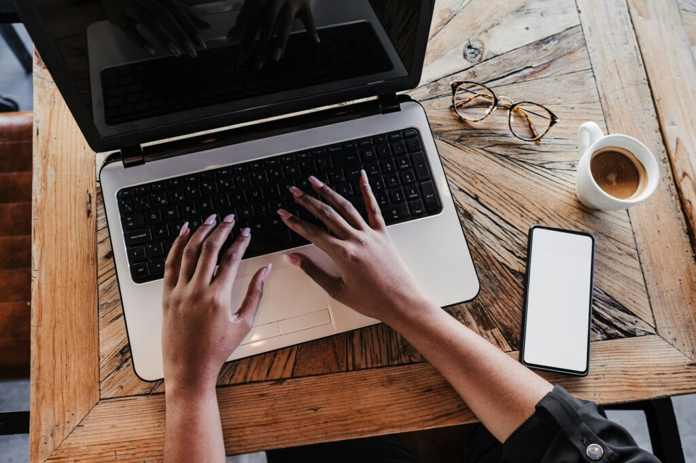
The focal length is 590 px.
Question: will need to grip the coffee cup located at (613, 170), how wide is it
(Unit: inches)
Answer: 4 in

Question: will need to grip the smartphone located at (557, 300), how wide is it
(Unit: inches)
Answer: 3 in

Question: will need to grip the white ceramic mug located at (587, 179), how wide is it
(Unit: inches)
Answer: 4 in

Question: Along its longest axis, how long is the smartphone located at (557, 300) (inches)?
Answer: 6 in

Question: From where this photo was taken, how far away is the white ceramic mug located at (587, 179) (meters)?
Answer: 0.62 m

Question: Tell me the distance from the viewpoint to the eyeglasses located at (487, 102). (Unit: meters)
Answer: 0.70 m

